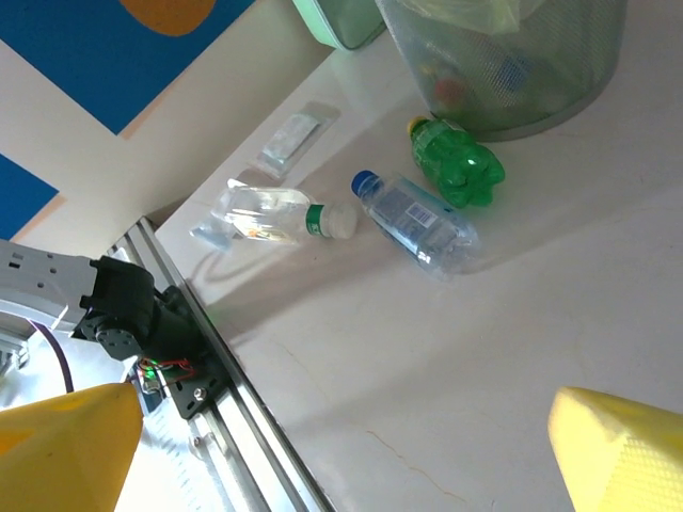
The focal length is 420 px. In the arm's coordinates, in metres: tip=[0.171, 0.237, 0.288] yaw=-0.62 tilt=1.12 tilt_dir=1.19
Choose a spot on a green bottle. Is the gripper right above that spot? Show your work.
Green bottle: at (463, 170)
Spot straight below the gripper: (509, 498)
Offset right in the picture ≈ 0.021 m, ignoring height (the point only appears left of the landing spot because of the viewpoint)
Offset up in the picture ≈ 0.260 m
Picture right, in the arm's axes = (cos(yaw), sin(yaw)) = (cos(-0.62), sin(-0.62)) = (0.814, -0.581)
Picture up, in the arm's axes = (-sin(yaw), cos(yaw)) = (0.581, 0.814)
Move = offset right · picture right + offset up · picture up = 0.021 · (0.814, -0.581) + 0.260 · (0.581, 0.814) = (0.168, 0.199) m
Target = tip + move = (0.171, 0.237) + (0.168, 0.199) = (0.339, 0.436) m
Length of the move = √(0.168² + 0.199²) = 0.260 m
Lined up (within 0.02 m)? 0.260 ≥ 0.02, so no
